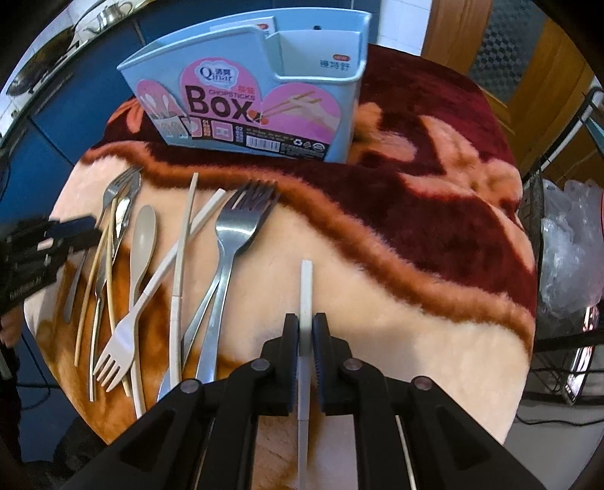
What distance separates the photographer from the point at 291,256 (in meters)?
0.14

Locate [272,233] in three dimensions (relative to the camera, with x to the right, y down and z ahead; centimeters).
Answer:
(-1.8, -1.7, 14.1)

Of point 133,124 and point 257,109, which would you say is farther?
point 133,124

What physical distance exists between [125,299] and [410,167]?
253mm

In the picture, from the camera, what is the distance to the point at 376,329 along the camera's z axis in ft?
0.40

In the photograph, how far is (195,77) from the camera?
100 millimetres

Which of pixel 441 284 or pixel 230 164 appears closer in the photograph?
pixel 441 284

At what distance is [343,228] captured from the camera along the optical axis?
0.14m

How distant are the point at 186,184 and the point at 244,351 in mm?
132

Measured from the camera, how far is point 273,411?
6.3cm

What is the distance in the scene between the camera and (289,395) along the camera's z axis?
6.6 cm

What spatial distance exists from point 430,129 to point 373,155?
67 mm

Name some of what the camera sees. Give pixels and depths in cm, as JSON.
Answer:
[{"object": "white chopstick", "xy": [307, 290], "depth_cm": 12.6}, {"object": "box", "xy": [264, 87], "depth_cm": 10.5}]

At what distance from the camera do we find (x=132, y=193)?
6.19 inches

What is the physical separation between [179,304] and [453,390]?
0.18 metres

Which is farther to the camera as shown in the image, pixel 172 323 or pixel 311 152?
pixel 311 152

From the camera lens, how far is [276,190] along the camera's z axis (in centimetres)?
15.0

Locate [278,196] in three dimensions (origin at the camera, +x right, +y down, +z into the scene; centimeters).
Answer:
(-1.6, -4.3, 14.9)
